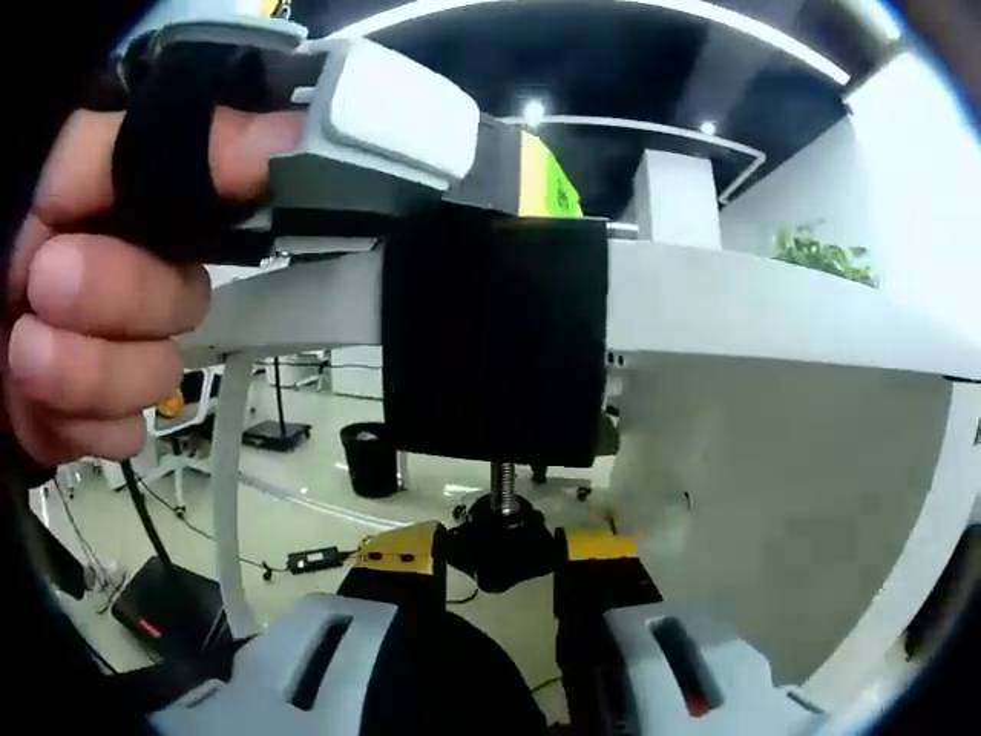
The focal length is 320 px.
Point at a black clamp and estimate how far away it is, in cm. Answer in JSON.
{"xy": [491, 339], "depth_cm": 6.6}
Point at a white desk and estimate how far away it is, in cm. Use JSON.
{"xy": [767, 308], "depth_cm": 5.4}
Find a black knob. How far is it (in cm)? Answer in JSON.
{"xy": [498, 546], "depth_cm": 9.1}
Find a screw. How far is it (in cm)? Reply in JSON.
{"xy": [501, 485], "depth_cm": 9.5}
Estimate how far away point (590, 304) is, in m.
0.062
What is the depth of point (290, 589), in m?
0.651
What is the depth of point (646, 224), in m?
2.826
